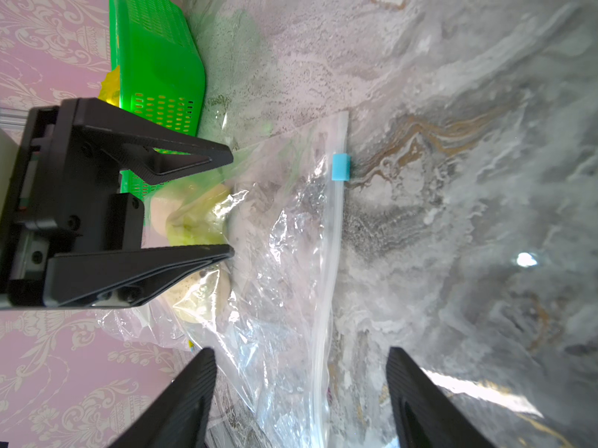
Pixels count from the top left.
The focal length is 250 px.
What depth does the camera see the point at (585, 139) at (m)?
0.073 m or so.
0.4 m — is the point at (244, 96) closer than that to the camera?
Yep.
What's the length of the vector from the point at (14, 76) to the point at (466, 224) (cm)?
Just about 87.6 cm.
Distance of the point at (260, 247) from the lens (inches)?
Close to 9.6 in.
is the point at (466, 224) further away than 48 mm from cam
Yep.
